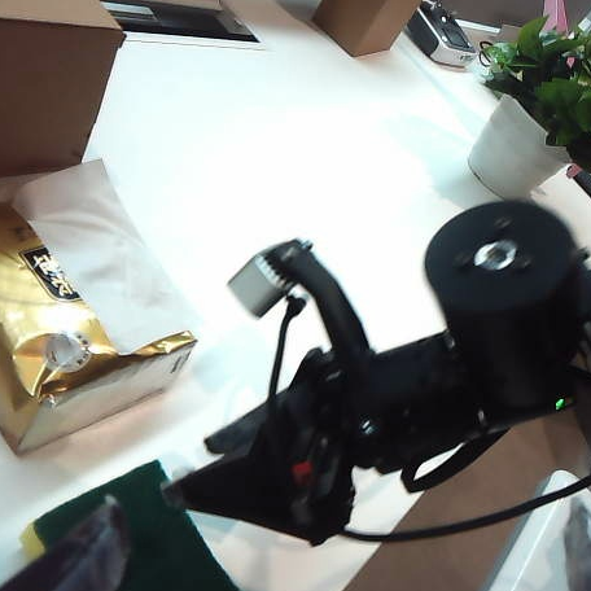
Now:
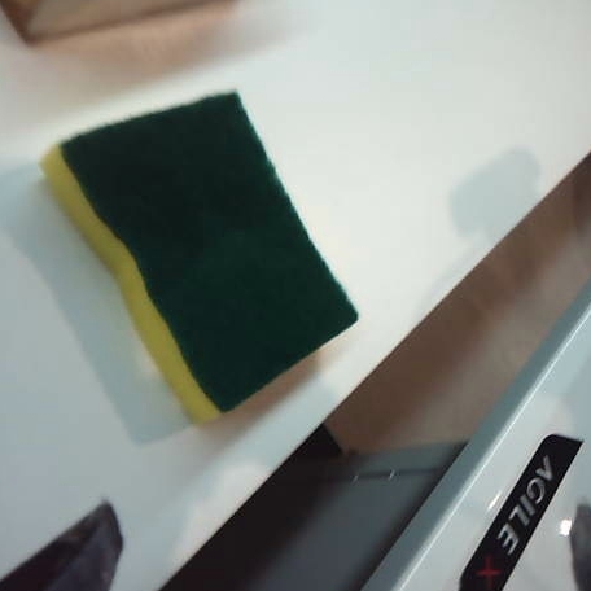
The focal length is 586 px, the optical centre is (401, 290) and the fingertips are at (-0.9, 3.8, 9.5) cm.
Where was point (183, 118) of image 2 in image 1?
[117, 486]
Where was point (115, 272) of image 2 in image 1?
out of view
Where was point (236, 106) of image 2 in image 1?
[157, 469]
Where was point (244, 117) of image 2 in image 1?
[161, 475]
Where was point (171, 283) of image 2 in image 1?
out of view
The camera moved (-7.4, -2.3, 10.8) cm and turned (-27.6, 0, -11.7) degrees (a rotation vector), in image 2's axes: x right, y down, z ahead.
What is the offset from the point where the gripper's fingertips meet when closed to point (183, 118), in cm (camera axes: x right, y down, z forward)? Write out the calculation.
In image 1: (117, 486)
Lens distortion: small
Corrected for the turn = (117, 486) rotated by (27.6, 0, 11.7) degrees = (118, 137)
Parallax in x = 118 - 183 = -65 px
Pixels from centre = 118 - 401 = -283 px
Depth = (focal length * move right - pixels from centre * move ahead) / parallax = (586 * (-7.4) - (-283) * 10.8) / (-65) = (-4336.4 - (-3056.4)) / (-65) = -1280 / (-65) = 19.7 cm
Right of the camera = (x - centre x) * depth / focal length = (183 - 401) * 19.7 / 586 = -7.3 cm
Down from the camera = (y - centre y) * depth / focal length = (118 - 290) * 19.7 / 586 = -5.8 cm
Offset = (right, down, depth) - fingertips = (-7.3, -5.8, 19.7) - (-0.9, 3.8, 9.5) = (-6.4, -9.6, 10.2) cm
Is that point where the fingertips would close? no
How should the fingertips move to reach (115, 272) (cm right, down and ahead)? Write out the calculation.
In image 1: out of view, so can't triangulate
Depth by eye ≈ 20.6 cm
Right of the camera ≈ -9.9 cm
Down from the camera ≈ -0.6 cm
Offset = (right, down, depth) - fingertips = (-9.9, -0.6, 20.6) - (-0.9, 3.8, 9.5) = (-9.0, -4.4, 11.1) cm
Is that point where the fingertips would close? no
